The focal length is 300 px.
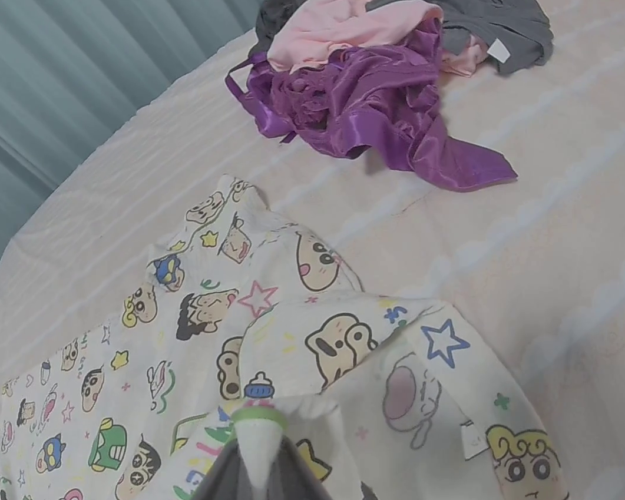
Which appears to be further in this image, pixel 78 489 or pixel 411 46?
pixel 411 46

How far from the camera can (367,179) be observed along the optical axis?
0.893 feet

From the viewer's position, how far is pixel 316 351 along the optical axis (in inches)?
6.76

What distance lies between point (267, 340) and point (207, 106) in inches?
23.10

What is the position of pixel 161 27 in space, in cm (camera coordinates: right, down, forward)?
(-60.0, -99.1, 106.1)

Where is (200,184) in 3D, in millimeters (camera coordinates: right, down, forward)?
(-150, -93, 396)

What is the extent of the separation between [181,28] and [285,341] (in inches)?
58.64

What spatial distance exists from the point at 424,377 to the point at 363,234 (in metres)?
0.12

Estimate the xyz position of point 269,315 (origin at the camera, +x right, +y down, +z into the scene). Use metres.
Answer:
(-0.028, 0.043, 0.196)

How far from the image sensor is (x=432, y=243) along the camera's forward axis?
0.21 metres

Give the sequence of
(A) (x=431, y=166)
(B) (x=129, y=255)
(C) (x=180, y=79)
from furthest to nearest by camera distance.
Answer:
1. (C) (x=180, y=79)
2. (B) (x=129, y=255)
3. (A) (x=431, y=166)

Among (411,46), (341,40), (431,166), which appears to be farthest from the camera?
(341,40)

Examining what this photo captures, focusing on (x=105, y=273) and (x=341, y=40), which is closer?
(x=341, y=40)

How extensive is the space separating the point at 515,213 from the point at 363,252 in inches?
4.39

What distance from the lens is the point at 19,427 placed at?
25.5 cm

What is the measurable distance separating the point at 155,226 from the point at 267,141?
0.628 ft

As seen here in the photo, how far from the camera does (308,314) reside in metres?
0.18

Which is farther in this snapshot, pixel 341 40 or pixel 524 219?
pixel 341 40

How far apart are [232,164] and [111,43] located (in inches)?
48.79

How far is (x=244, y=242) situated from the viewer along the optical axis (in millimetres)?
255

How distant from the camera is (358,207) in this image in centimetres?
25.7

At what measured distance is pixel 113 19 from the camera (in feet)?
3.10

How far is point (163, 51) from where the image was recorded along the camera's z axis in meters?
1.13
